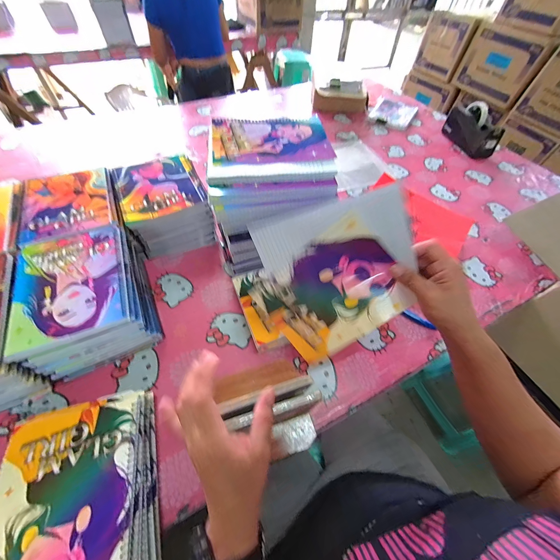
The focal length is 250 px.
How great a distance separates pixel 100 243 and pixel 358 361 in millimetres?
500

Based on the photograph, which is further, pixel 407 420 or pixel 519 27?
pixel 519 27

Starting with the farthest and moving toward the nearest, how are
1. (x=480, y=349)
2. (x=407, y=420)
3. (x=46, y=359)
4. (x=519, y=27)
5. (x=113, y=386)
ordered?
(x=519, y=27)
(x=407, y=420)
(x=113, y=386)
(x=46, y=359)
(x=480, y=349)

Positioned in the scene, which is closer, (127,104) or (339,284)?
(339,284)

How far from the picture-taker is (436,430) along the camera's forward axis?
1113 mm

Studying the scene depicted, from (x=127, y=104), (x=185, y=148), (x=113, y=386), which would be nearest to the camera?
(x=113, y=386)

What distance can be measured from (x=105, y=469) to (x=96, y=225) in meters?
0.38

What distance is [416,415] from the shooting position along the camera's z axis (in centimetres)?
115.6

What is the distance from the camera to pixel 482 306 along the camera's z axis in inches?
20.78

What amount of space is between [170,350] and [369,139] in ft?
3.13

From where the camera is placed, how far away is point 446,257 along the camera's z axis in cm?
29.3

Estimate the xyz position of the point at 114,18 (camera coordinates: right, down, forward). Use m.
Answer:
(-0.911, -1.438, 1.394)

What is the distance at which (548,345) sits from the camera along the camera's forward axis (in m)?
0.55

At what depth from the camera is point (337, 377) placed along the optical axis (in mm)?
441

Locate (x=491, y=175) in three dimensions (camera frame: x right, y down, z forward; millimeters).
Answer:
(678, -333, 810)

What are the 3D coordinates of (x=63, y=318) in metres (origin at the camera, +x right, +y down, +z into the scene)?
(-0.304, 0.054, 0.356)

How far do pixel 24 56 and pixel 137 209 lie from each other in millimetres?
1761

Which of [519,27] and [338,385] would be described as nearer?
[338,385]

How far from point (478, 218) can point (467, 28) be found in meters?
1.63

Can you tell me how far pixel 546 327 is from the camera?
1.781ft

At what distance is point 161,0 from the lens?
3.951 ft

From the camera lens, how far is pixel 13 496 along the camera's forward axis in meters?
0.28

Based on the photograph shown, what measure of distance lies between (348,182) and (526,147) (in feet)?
4.54
